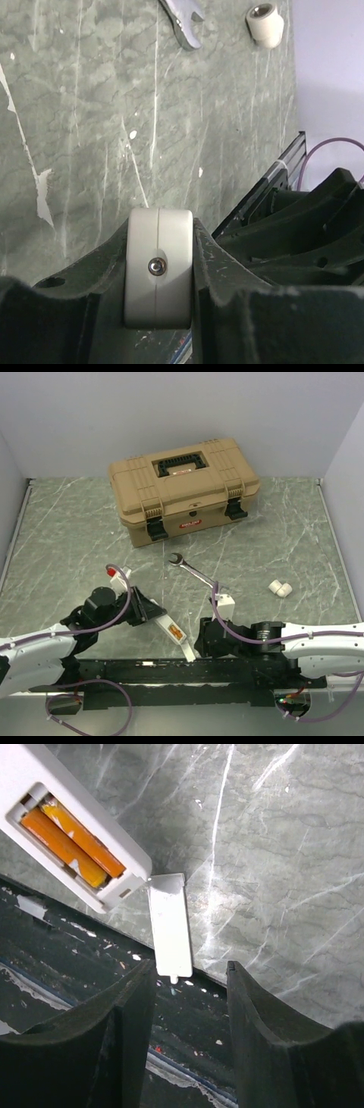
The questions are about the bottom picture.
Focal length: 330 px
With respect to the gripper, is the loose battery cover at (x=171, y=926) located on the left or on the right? Should be left.
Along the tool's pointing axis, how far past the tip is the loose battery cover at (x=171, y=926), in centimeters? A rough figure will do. Around 4 cm to go.
